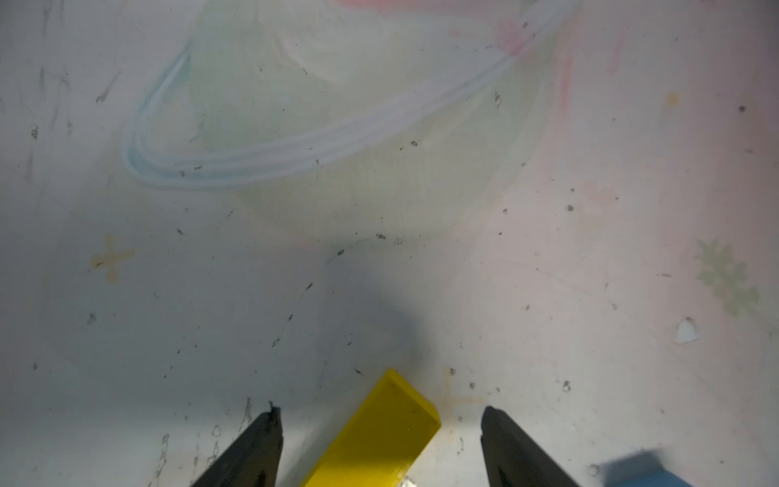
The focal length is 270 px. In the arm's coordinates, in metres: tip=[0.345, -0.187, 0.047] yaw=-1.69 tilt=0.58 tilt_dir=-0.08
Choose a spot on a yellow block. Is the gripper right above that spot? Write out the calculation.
Yellow block: pixel (369, 457)
Where the gripper would land: (383, 388)
Error right in the image ≈ -0.006 m
Error up in the image ≈ -0.027 m
Image right, in the arm's axes = (cos(yaw), sin(yaw)) = (cos(-1.69), sin(-1.69)) = (-0.119, -0.993)
Image up, in the arm's axes = (-sin(yaw), cos(yaw)) = (0.993, -0.119)
Move = error right × image right + error up × image up = -0.006 × (-0.119, -0.993) + (-0.027) × (0.993, -0.119) = (-0.026, 0.009) m
New position = tip + move = (0.345, -0.187) + (-0.026, 0.009) = (0.319, -0.178) m
Length of the move = √((-0.026)² + 0.009²) = 0.028 m
Lined up (within 0.02 m)? 0.028 ≥ 0.02, so no
